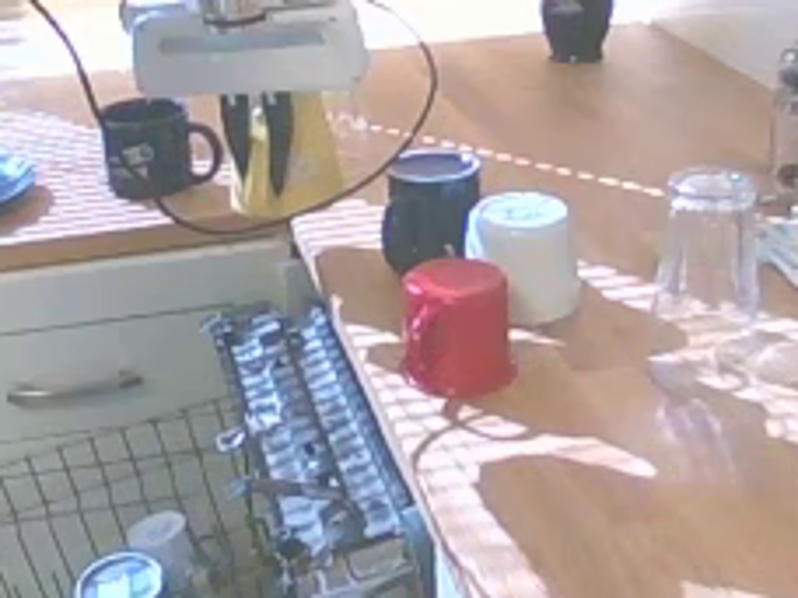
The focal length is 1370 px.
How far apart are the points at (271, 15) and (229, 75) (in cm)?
7.1
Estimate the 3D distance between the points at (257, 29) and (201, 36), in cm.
4.9
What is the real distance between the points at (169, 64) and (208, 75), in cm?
3.4
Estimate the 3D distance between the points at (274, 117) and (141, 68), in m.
0.119
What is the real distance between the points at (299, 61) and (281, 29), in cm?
2.9
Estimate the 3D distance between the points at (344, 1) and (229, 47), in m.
0.104
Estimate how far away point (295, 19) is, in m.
1.102
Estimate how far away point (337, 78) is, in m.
1.126
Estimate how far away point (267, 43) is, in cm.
112.7
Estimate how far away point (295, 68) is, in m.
1.129
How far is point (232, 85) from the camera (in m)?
1.149
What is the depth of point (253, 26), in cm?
111.1
